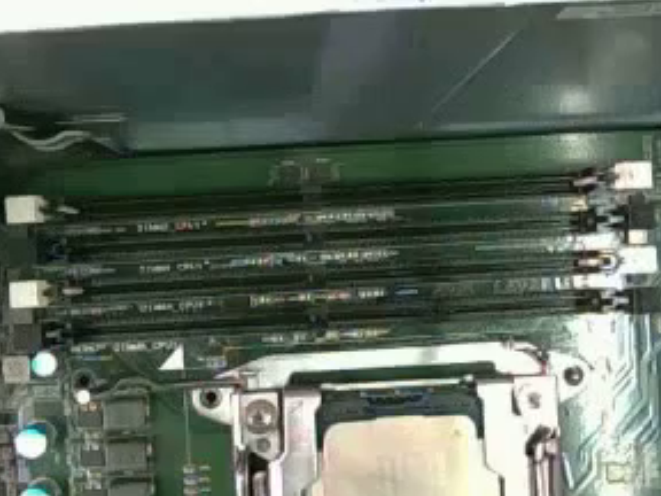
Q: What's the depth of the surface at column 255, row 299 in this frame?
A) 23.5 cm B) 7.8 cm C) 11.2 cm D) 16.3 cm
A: A
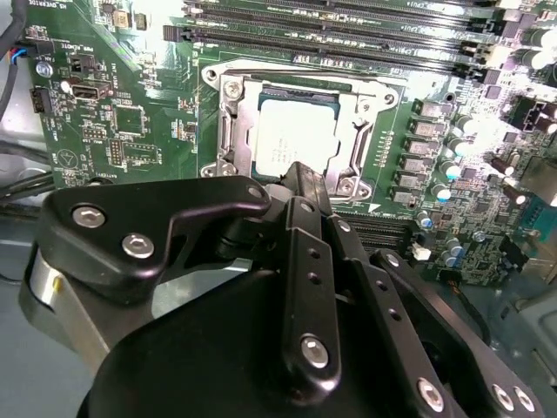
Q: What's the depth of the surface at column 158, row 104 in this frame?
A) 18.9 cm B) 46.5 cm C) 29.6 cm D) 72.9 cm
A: A
